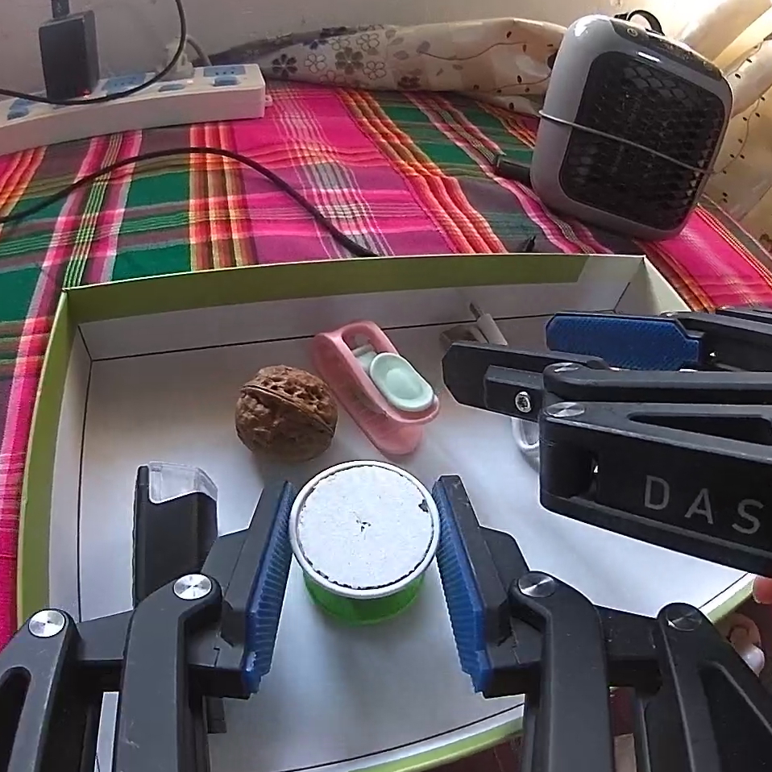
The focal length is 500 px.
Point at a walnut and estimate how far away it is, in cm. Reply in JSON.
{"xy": [287, 412], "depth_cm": 13.6}
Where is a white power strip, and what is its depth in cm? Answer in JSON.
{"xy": [112, 113], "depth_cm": 29.0}
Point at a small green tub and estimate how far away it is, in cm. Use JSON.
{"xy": [363, 549], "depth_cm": 10.2}
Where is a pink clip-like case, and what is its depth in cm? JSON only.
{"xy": [378, 387], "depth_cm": 14.8}
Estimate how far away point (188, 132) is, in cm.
30.0
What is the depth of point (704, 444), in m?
0.057
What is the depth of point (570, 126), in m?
0.241
